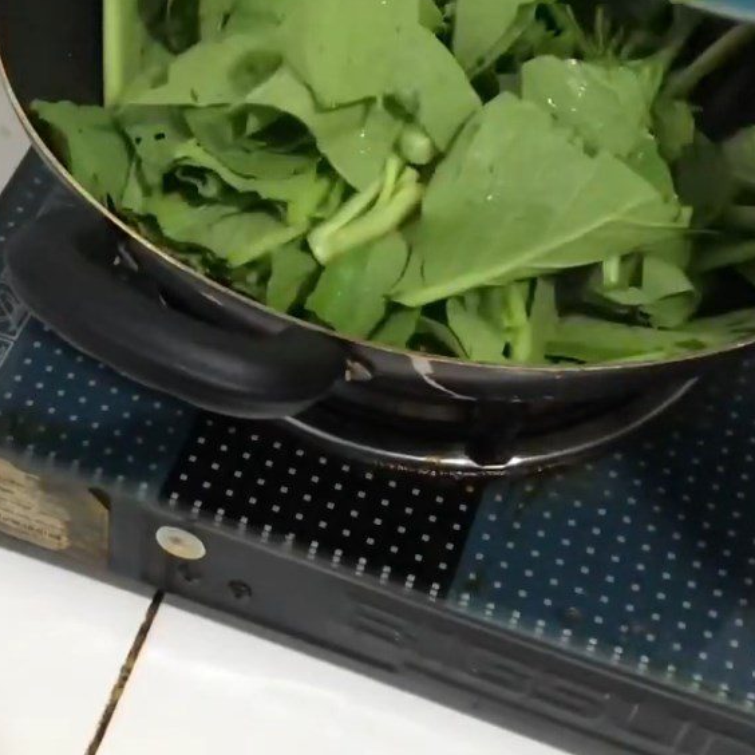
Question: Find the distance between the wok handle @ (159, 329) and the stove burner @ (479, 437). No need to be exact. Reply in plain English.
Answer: A straight line from the wok handle @ (159, 329) to the stove burner @ (479, 437) would be 162 millimetres long.

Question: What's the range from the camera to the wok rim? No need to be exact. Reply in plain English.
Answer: As far as I can tell, the wok rim is 620 millimetres from the camera.

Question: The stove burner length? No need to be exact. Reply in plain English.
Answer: Judging from the image, the stove burner is about 141 millimetres long.

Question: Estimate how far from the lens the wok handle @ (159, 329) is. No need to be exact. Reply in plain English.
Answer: The wok handle @ (159, 329) lies at roughly 607 millimetres from the camera.

